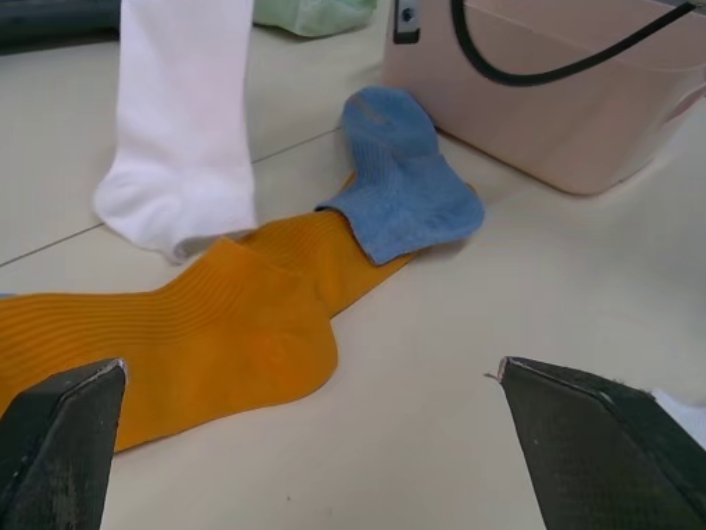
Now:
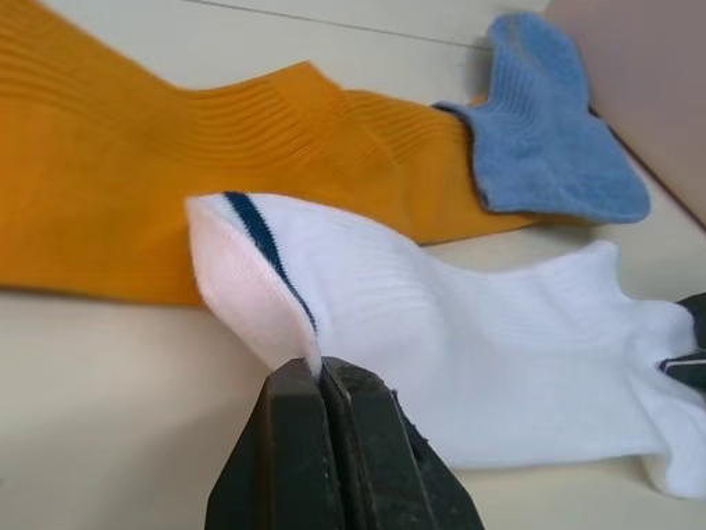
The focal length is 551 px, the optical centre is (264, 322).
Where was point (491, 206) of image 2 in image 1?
[377, 262]
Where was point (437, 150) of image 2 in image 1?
[327, 243]
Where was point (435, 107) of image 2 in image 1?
[317, 210]
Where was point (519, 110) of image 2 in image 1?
[377, 179]
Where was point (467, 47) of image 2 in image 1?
[333, 131]
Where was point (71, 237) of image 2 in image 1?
[136, 412]
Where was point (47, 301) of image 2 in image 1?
[137, 449]
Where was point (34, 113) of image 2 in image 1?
[92, 358]
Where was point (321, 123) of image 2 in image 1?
[244, 273]
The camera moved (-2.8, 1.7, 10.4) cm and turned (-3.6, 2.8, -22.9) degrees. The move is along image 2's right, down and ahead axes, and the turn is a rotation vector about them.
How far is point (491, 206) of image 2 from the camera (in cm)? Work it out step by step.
Same point in image 1: (377, 262)
Lens distortion: small
With the camera's turn undone = (377, 262) rotated by (3.6, -2.8, 22.9) degrees = (372, 272)
Parallax in x = 372 - 491 = -119 px
Pixels from centre = 372 - 264 = 108 px
Depth = (focal length × move right - pixels from centre × move ahead) / parallax = (551 × (-2.8) - 108 × 10.4) / (-119) = (-1542.8 - 1123.2) / (-119) = -2666 / (-119) = 22.4 cm
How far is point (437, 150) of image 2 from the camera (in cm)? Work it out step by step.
Same point in image 1: (327, 243)
Lens distortion: small
With the camera's turn undone = (327, 243) rotated by (3.6, -2.8, 22.9) degrees = (334, 234)
Parallax in x = 334 - 437 = -103 px
Pixels from centre = 334 - 264 = 70 px
Depth = (focal length × move right - pixels from centre × move ahead) / parallax = (551 × (-2.8) - 70 × 10.4) / (-103) = (-1542.8 - 728) / (-103) = -2270.8 / (-103) = 22.0 cm
